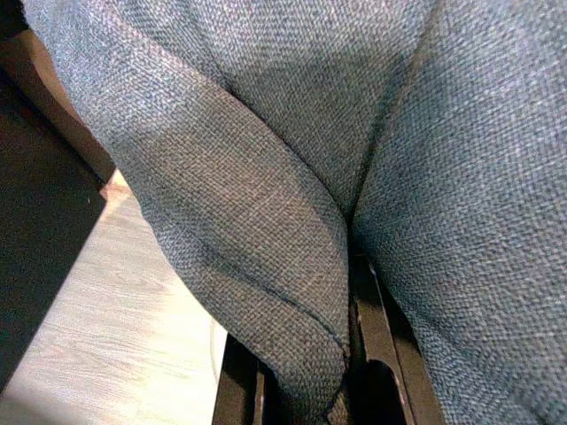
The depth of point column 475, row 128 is 5.7 centimetres.
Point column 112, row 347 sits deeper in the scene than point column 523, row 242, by 65.9 centimetres.
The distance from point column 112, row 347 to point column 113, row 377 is 5.8 centimetres.
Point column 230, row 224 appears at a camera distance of 6.5 centimetres.
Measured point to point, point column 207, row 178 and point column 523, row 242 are 5.4 centimetres apart.
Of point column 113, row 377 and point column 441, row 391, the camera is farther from point column 113, row 377.
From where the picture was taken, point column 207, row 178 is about 6.6 centimetres away.
